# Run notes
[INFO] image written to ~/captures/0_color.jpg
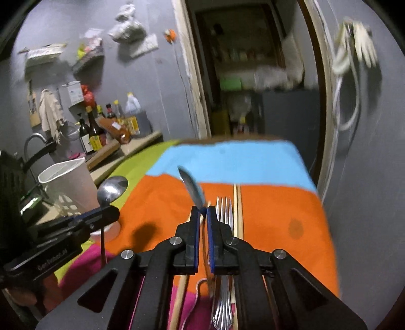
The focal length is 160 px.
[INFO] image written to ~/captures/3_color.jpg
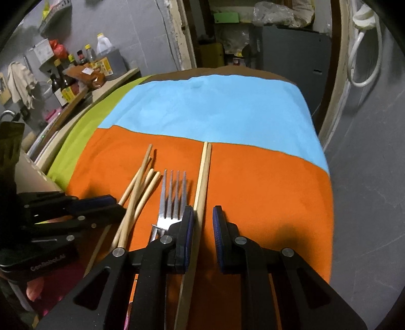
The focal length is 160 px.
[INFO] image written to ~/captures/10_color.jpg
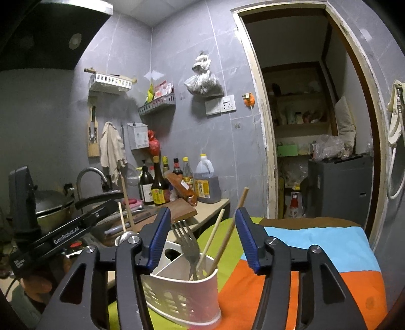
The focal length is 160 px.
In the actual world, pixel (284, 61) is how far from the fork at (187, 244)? 2.268 m
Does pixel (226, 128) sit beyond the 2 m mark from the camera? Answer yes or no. no
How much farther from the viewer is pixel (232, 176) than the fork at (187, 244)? 0.616 m
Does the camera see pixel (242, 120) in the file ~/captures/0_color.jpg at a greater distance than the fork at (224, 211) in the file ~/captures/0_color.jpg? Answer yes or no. yes
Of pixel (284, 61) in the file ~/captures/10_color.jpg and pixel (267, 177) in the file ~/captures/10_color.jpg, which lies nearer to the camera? pixel (267, 177) in the file ~/captures/10_color.jpg
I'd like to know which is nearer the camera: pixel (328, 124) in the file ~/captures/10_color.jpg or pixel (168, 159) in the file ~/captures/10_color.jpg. pixel (168, 159) in the file ~/captures/10_color.jpg
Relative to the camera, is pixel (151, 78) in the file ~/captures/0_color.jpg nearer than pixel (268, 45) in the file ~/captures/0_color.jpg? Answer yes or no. yes
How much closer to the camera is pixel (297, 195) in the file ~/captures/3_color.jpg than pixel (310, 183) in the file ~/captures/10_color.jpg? 1.036 m
